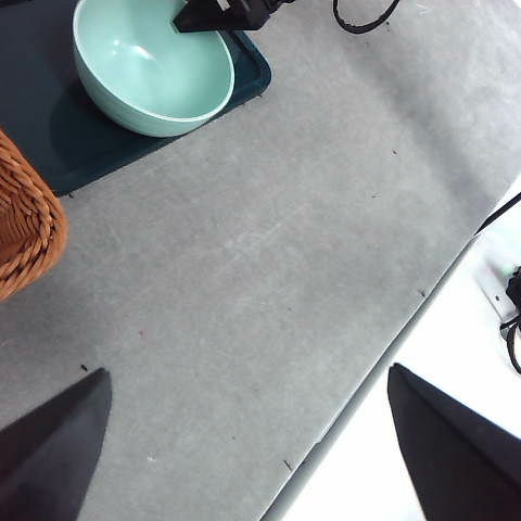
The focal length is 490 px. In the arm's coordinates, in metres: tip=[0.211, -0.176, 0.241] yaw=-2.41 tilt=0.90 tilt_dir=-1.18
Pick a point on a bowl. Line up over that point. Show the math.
Bowl: at (154, 67)
Going straight down, the gripper lands at: (112, 461)
Error right in the picture ≈ -0.006 m (measured in the arm's xy plane; from this camera angle, the point appears right of the landing spot)
Error up in the picture ≈ 0.311 m
Picture right, in the arm's axes = (cos(yaw), sin(yaw)) = (cos(-2.41), sin(-2.41)) = (-0.744, -0.668)
Picture up, in the arm's axes = (-sin(yaw), cos(yaw)) = (0.668, -0.744)
Move = error right × picture right + error up × picture up = -0.006 × (-0.744, -0.668) + 0.311 × (0.668, -0.744) = (0.212, -0.227) m
Target = tip + move = (0.211, -0.176) + (0.212, -0.227) = (0.423, -0.403) m
Length of the move = √(0.212² + (-0.227)²) = 0.311 m
Lined up before moving (within 0.02 m)? 0.311 ≥ 0.02, so no
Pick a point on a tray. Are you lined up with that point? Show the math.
Tray: at (5, 88)
Going straight down, the gripper lands at: (112, 461)
Error right in the picture ≈ -0.108 m
Error up in the picture ≈ 0.243 m
Picture right, in the arm's axes = (cos(yaw), sin(yaw)) = (cos(-2.41), sin(-2.41)) = (-0.744, -0.668)
Picture up, in the arm's axes = (-sin(yaw), cos(yaw)) = (0.668, -0.744)
Move = error right × picture right + error up × picture up = -0.108 × (-0.744, -0.668) + 0.243 × (0.668, -0.744) = (0.243, -0.109) m
Target = tip + move = (0.211, -0.176) + (0.243, -0.109) = (0.454, -0.285) m
Length of the move = √(0.243² + (-0.109)²) = 0.266 m
Lined up (within 0.02 m)? 0.266 ≥ 0.02, so no
